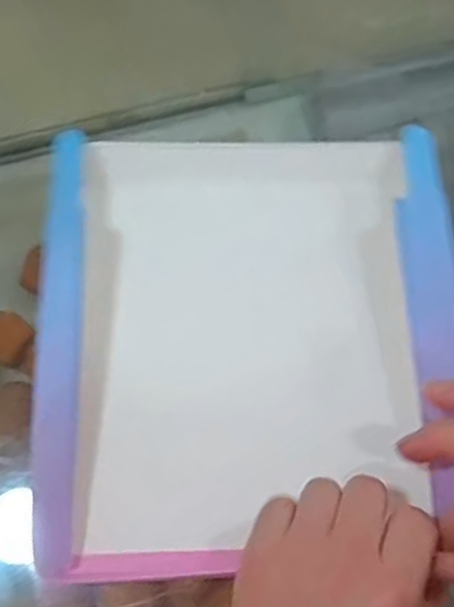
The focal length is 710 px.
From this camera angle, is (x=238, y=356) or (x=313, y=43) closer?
(x=238, y=356)

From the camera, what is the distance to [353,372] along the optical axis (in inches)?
16.64

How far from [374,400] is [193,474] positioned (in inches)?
4.53

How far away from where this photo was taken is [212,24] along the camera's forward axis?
1.614 m

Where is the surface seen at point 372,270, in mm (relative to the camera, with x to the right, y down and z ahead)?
(92, -20, 450)

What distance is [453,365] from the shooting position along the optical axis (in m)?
0.383

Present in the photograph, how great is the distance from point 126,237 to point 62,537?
186 millimetres

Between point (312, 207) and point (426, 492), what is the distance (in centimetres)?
19.5

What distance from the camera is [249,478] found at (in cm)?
41.0

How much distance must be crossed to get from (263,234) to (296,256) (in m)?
0.025

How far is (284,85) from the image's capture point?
86.6 cm

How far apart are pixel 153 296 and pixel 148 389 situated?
0.059 m

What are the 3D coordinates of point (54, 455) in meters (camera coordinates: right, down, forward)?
(-0.099, 0.088, 0.409)

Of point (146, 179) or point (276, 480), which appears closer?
point (276, 480)

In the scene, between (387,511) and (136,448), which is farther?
(136,448)

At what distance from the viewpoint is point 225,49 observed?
161.9 cm

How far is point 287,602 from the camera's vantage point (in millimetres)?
307

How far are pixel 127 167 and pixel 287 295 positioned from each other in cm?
13.4

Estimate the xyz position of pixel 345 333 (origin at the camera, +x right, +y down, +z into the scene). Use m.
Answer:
(0.073, 0.019, 0.435)

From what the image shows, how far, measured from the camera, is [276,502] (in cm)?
34.2

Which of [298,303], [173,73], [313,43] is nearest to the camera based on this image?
[298,303]

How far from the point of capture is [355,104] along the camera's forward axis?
0.856 metres

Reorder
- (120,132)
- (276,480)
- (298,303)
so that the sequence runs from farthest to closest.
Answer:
1. (120,132)
2. (298,303)
3. (276,480)
